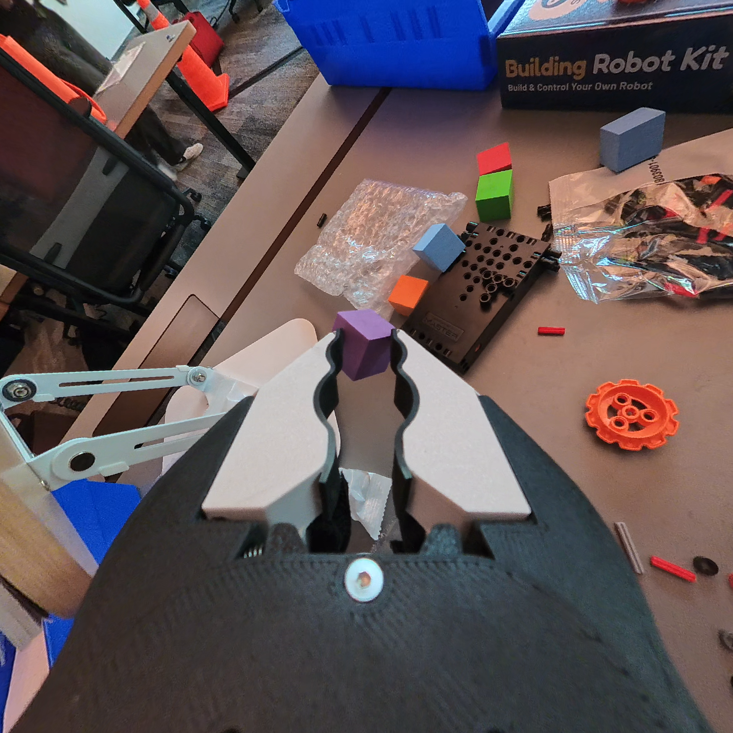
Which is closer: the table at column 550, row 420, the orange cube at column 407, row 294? The table.
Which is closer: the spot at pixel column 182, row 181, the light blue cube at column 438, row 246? The light blue cube at column 438, row 246.
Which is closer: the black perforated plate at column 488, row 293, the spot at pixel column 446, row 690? The spot at pixel column 446, row 690.
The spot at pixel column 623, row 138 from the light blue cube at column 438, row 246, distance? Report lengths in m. 0.135 m.
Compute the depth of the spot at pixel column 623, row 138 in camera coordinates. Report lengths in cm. 20.5 cm.
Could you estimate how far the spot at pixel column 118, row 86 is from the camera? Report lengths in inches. 50.9 in.
